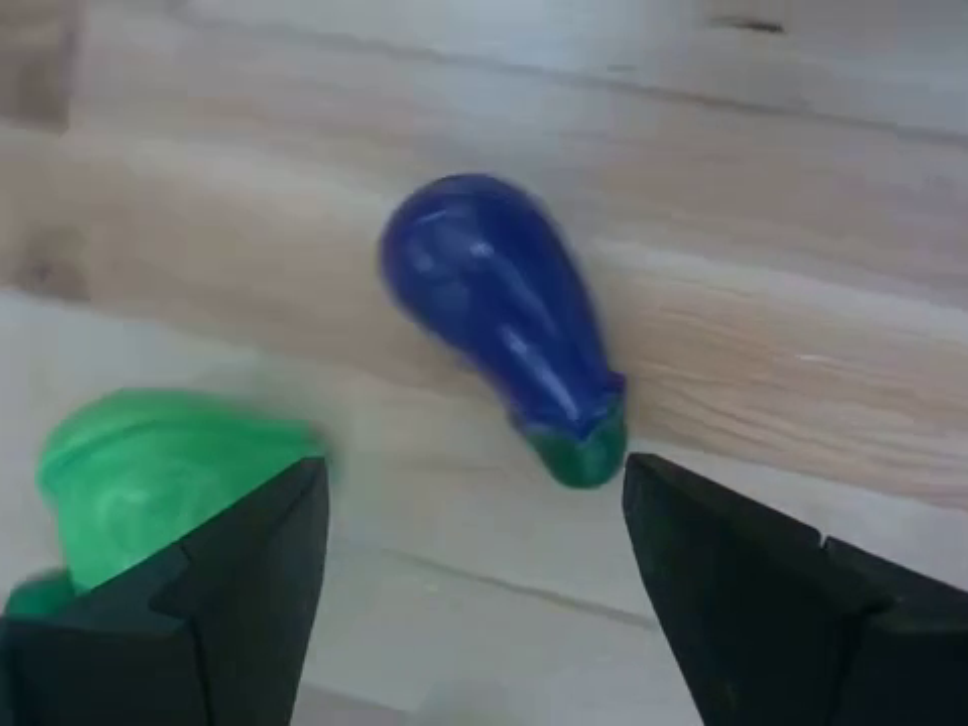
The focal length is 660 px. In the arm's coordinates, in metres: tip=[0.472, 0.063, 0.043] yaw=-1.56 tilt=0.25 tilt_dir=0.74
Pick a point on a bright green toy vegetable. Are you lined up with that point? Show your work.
Bright green toy vegetable: at (152, 485)
Spot straight below the gripper: (495, 407)
Offset right in the picture ≈ -0.065 m
Offset up in the picture ≈ -0.008 m
Picture right, in the arm's axes = (cos(yaw), sin(yaw)) = (cos(-1.56), sin(-1.56)) = (0.011, -1.000)
Picture up, in the arm's axes = (-sin(yaw), cos(yaw)) = (1.000, 0.011)
Move = offset right × picture right + offset up × picture up = -0.065 × (0.011, -1.000) + (-0.008) × (1.000, 0.011) = (-0.009, 0.065) m
New position = tip + move = (0.472, 0.063) + (-0.009, 0.065) = (0.463, 0.128) m
Length of the move = √((-0.009)² + 0.065²) = 0.066 m
Lined up (within 0.02 m)? 0.066 ≥ 0.02, so no
